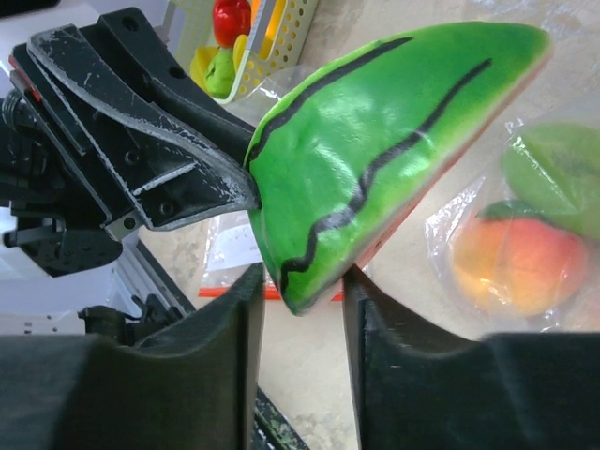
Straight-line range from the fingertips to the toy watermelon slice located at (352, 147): 6.1 cm.
